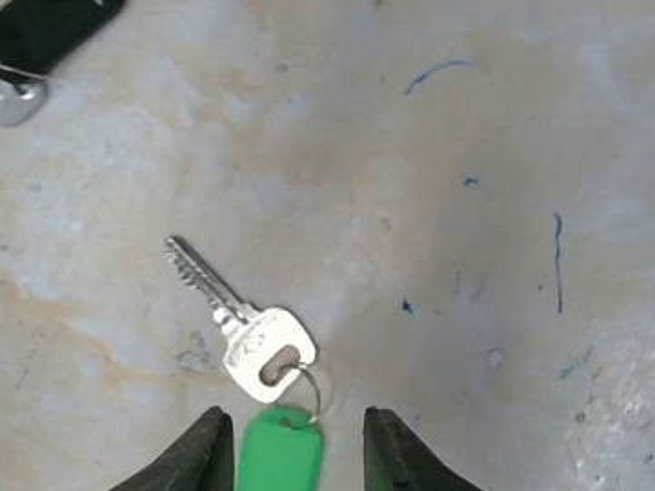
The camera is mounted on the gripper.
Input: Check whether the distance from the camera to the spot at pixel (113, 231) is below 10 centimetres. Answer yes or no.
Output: No
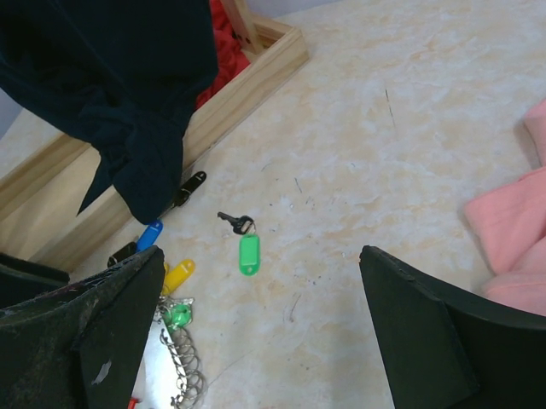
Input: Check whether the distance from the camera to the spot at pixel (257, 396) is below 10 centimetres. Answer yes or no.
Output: No
